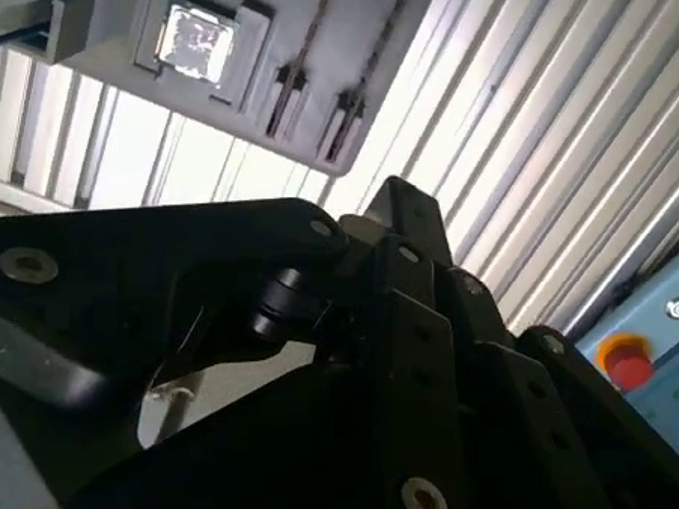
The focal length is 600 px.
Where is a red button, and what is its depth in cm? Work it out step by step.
Pixel: (628, 362)
Opposite edges: (618, 345), (638, 386)
Span in pixels = sqrt((638 - 618)**2 + (386 - 345)**2) = 46 px
Physical span ~ 2.9 cm
Distance = focal length * physical span / span in pixels = 600 * 2.9 / 46 = 37.8 cm
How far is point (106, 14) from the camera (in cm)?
31.2
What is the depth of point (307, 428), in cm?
7.5
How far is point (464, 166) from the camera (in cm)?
36.7
